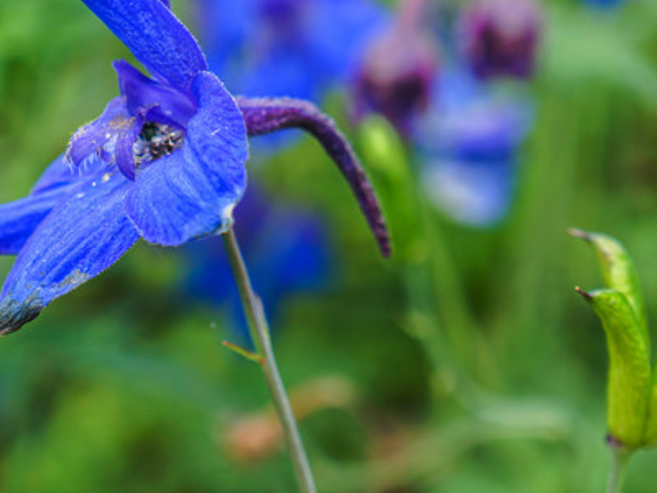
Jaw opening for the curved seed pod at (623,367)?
0.3 centimetres.
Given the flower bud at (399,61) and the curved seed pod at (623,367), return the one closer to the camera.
The curved seed pod.
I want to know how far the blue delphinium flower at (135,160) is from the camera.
13.8 centimetres.
